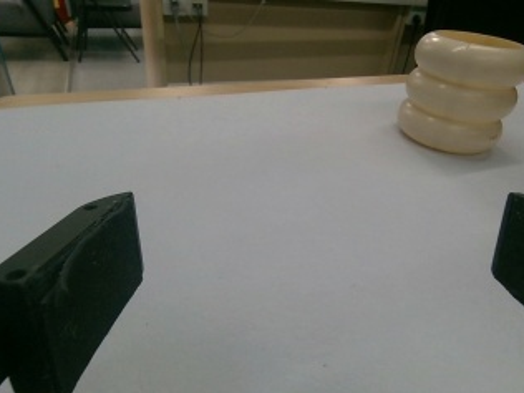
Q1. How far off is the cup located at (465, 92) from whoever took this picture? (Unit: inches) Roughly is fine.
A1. 13

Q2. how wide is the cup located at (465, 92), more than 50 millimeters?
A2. Yes

